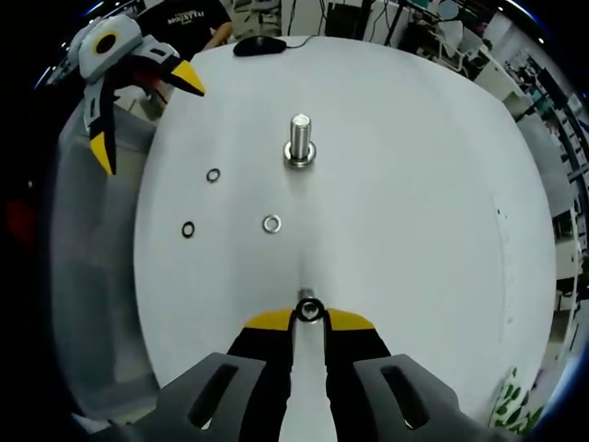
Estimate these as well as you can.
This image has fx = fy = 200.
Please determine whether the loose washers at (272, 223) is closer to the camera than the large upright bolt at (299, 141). No.
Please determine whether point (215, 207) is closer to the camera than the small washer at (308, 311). No.
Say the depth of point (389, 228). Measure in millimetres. Maybe 200 millimetres.
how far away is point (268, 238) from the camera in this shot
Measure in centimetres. Maybe 19.3 centimetres.
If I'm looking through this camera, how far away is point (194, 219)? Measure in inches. It's 7.6 inches away.
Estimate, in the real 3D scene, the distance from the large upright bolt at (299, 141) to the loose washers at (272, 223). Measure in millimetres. It's about 85 millimetres.
